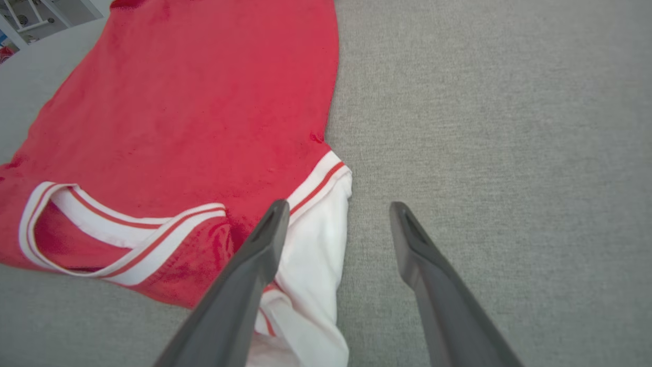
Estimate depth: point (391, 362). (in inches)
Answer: 4.9 inches
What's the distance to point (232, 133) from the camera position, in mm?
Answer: 204 millimeters
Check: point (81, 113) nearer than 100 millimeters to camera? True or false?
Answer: False
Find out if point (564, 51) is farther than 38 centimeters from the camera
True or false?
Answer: False
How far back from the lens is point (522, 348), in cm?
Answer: 11.4 centimeters
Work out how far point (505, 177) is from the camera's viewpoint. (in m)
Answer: 0.150 meters
